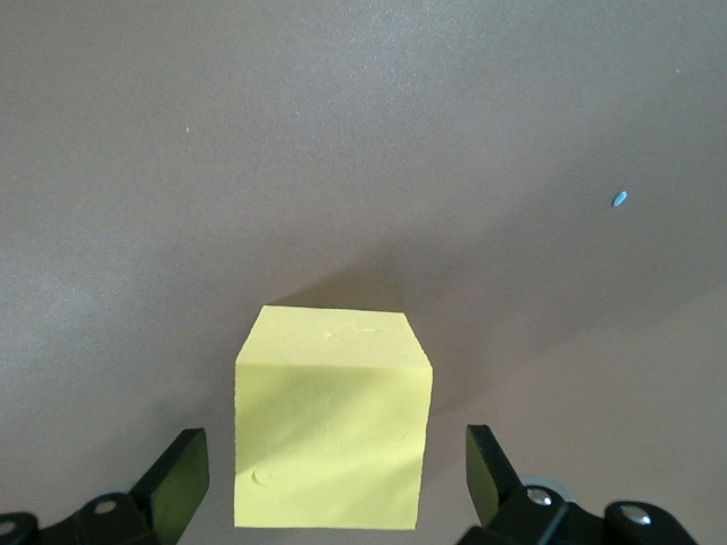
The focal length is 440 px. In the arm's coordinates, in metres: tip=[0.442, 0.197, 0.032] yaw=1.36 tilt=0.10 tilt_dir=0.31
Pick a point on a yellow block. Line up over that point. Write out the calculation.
Yellow block: pixel (333, 413)
Spot straight below the gripper: (337, 434)
Offset right in the image ~ -0.001 m
Offset up in the image ~ 0.018 m
Image right, in the arm's axes = (cos(yaw), sin(yaw)) = (cos(1.36), sin(1.36)) = (0.209, 0.978)
Image up, in the arm's axes = (-sin(yaw), cos(yaw)) = (-0.978, 0.209)
Move = offset right * image right + offset up * image up = -0.001 * (0.209, 0.978) + 0.018 * (-0.978, 0.209) = (-0.018, 0.003) m
Goal = tip + move = (0.442, 0.197) + (-0.018, 0.003) = (0.424, 0.200) m
Length of the move = sqrt((-0.018)**2 + 0.003**2) = 0.018 m
Lined up before moving (within 0.02 m)? 0.018 < 0.02, so yes
